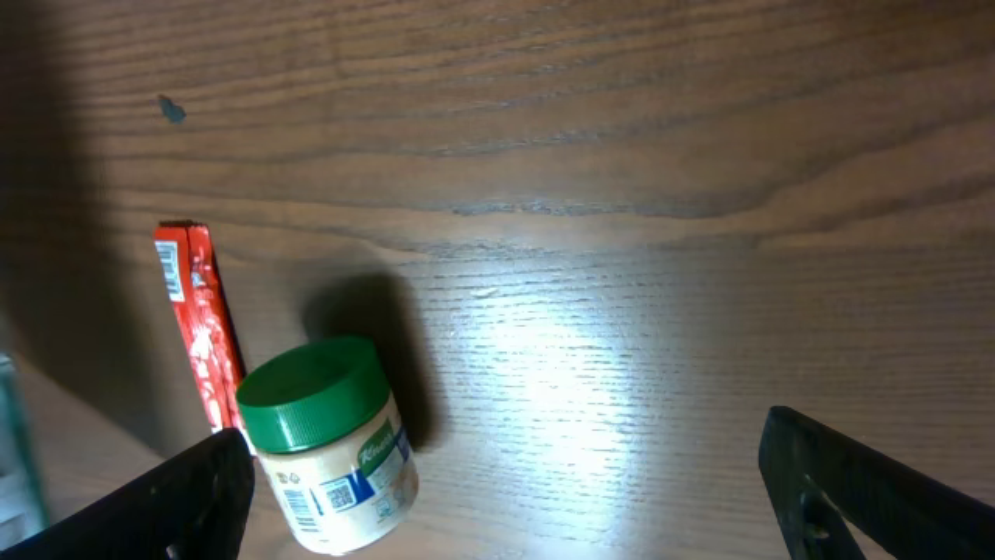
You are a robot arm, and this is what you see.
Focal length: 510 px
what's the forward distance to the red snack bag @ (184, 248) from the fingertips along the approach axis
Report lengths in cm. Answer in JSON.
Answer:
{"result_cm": 18}
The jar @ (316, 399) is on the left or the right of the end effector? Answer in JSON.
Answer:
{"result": "left"}
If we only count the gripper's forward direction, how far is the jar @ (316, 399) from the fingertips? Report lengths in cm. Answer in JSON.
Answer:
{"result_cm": 10}
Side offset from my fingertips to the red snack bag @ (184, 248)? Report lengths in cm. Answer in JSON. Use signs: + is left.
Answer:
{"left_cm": 17}
